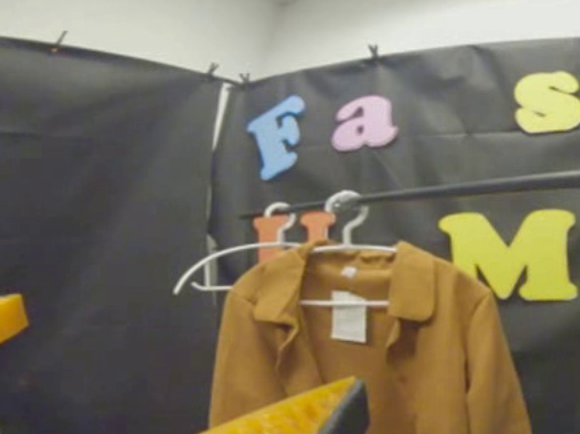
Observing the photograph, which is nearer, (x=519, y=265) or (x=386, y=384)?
(x=386, y=384)

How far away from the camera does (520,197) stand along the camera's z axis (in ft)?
3.130

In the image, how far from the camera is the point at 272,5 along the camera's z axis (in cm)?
192.0

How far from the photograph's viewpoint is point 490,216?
1.008 meters

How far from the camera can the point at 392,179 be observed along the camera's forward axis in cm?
119.6

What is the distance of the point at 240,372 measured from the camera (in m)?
0.682

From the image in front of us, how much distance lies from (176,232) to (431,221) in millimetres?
890

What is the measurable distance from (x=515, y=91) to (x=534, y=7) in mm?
499

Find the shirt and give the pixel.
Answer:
[388,380]

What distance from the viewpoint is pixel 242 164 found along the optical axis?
161.4 cm

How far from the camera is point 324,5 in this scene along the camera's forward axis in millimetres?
1711

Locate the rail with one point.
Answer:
[535, 183]

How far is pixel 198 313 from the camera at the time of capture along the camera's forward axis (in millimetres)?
1406

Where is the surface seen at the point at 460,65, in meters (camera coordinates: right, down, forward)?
(0.470, -0.548, 1.089)

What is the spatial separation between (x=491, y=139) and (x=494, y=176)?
4.99 inches

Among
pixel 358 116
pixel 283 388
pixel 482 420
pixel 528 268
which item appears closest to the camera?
pixel 482 420

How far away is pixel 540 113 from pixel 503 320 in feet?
2.249

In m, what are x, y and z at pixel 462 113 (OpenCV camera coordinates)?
(0.478, -0.358, 1.082)

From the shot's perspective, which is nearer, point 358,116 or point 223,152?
point 358,116
